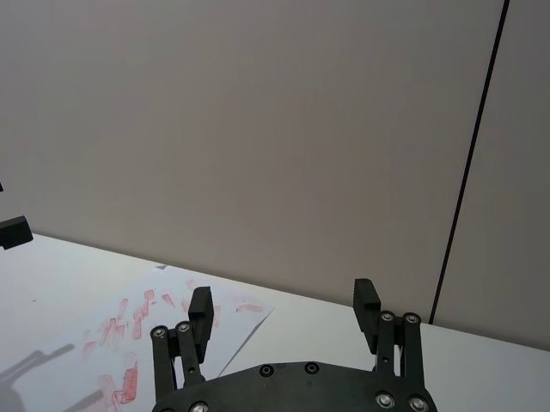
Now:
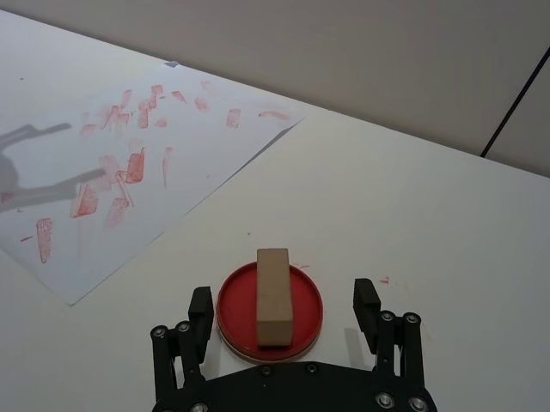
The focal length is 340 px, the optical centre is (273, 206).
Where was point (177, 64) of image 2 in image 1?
[166, 266]
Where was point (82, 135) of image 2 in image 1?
[84, 354]
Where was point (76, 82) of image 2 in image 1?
[80, 297]
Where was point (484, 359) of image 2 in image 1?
out of view
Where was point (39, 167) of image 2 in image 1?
[44, 398]
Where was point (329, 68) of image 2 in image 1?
[290, 263]
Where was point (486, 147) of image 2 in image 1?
[431, 314]
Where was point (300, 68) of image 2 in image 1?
[267, 264]
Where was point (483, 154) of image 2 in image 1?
[430, 322]
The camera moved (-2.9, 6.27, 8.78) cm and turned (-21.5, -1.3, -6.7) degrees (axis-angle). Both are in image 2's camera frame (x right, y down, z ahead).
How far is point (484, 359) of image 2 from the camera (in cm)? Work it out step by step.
Match in image 1: out of view, so can't triangulate
Depth ≈ 20.9 cm
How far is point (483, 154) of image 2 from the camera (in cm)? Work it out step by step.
Match in image 1: (430, 322)
Lens distortion: small
Without the rotation = (430, 322) rotated by (21.5, 1.3, 6.7) degrees = (423, 208)
Disparity in x = 423 - 483 = -60 px
Pixels from centre = 423 - 273 = 150 px
Depth = (focal length × move right - pixels from centre × move ahead) / disparity = (340 × (-2.9) - 150 × 8.78) / (-60) = (-986 - 1317) / (-60) = -2303 / (-60) = 38.4 cm
